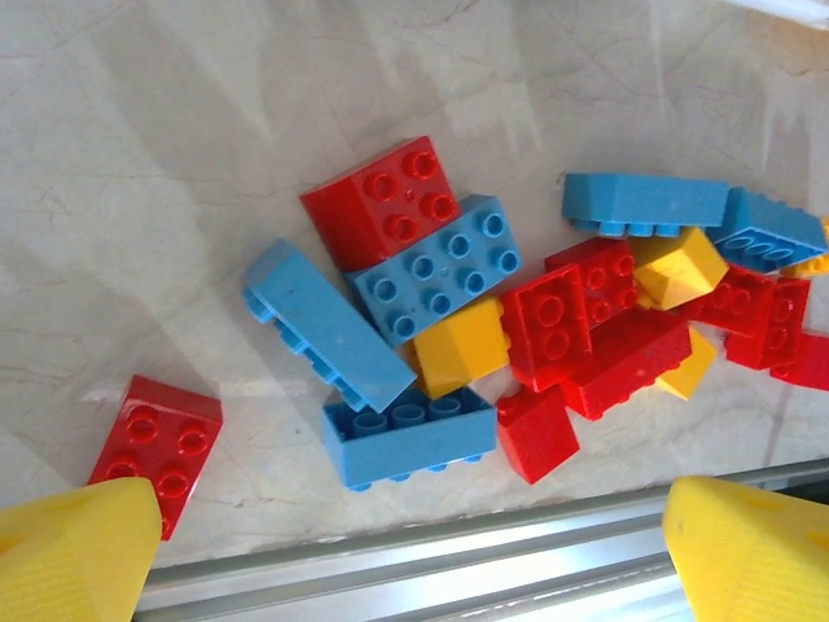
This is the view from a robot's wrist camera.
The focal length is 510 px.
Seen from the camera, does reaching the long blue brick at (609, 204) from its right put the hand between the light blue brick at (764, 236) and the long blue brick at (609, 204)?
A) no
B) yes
B)
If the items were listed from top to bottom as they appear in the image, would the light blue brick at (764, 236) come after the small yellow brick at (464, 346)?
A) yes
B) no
B)
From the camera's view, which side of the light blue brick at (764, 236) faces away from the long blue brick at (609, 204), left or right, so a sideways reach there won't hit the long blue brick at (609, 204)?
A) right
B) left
A)
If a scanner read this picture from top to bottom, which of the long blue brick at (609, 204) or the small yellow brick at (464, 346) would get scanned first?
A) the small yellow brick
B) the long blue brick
B)
